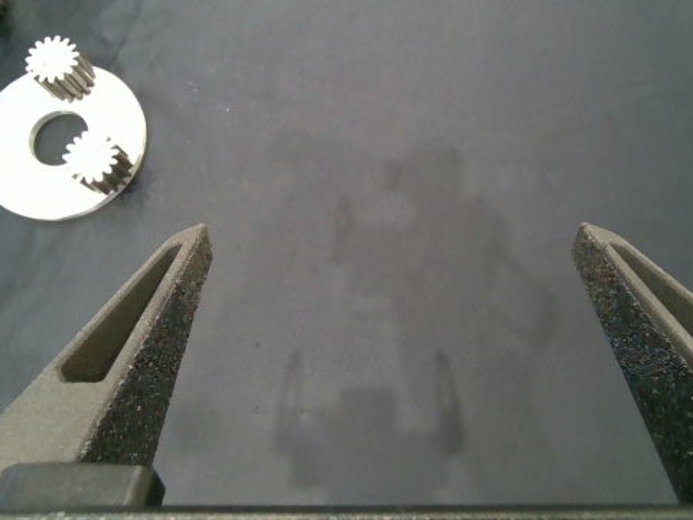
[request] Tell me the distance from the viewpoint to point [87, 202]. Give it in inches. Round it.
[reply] 14
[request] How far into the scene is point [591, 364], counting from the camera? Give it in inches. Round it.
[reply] 13
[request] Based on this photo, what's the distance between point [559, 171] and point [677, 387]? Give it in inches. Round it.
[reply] 13
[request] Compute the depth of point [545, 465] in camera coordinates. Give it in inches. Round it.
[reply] 13
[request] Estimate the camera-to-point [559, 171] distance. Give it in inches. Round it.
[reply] 15
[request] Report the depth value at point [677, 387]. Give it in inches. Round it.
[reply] 3
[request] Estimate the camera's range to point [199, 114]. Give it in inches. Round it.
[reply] 15
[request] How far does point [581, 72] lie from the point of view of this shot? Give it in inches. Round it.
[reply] 15
